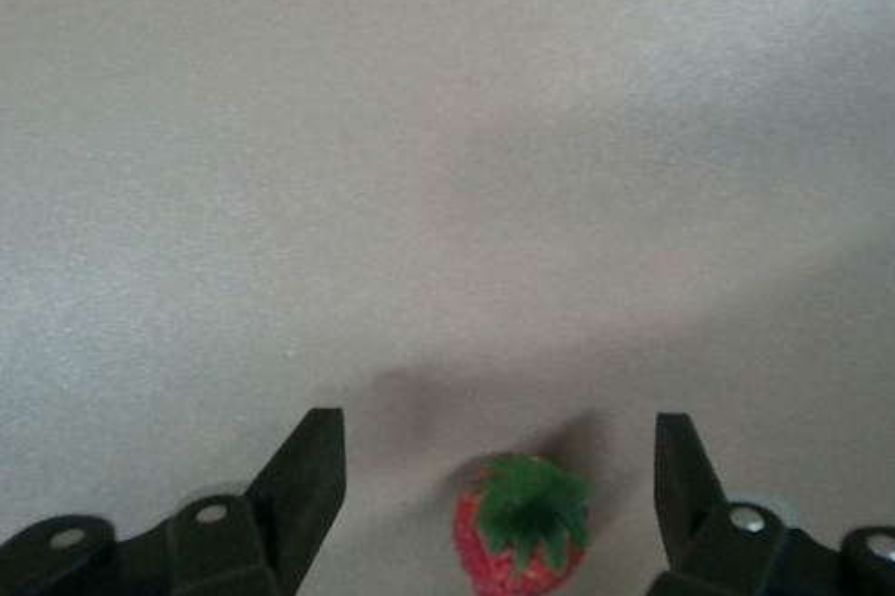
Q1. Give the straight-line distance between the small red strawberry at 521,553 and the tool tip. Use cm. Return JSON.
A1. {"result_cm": 2.0}

